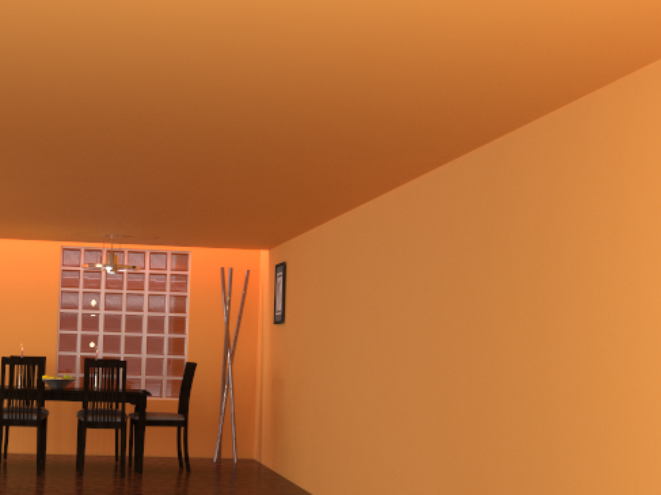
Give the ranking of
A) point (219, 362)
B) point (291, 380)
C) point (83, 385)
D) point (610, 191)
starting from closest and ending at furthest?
point (610, 191) → point (291, 380) → point (83, 385) → point (219, 362)

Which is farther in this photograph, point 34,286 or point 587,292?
point 34,286

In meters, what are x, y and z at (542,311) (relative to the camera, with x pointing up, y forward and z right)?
(-0.21, 4.10, 0.70)

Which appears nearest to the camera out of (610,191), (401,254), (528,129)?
(610,191)

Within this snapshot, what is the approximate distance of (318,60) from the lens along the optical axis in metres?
3.43

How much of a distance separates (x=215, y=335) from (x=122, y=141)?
533cm

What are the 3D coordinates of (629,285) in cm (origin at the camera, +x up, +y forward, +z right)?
(-11, 349, 84)

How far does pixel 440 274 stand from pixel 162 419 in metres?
3.97

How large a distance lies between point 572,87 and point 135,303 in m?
6.66

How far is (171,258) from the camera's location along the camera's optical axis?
9990 mm

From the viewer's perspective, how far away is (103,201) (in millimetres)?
6749

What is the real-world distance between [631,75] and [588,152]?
334 mm

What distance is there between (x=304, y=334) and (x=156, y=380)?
2250 mm

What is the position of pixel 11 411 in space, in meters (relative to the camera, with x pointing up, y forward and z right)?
(-1.12, 8.05, -2.18)

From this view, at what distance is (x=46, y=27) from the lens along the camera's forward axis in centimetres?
311

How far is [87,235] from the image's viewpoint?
880 centimetres

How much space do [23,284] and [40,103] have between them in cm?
587

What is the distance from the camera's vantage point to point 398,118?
4251 millimetres

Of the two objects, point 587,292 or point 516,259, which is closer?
point 587,292

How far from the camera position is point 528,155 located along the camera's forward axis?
429 cm

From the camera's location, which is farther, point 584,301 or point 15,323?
point 15,323

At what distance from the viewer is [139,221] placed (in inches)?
306

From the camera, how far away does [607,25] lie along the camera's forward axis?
3054 mm
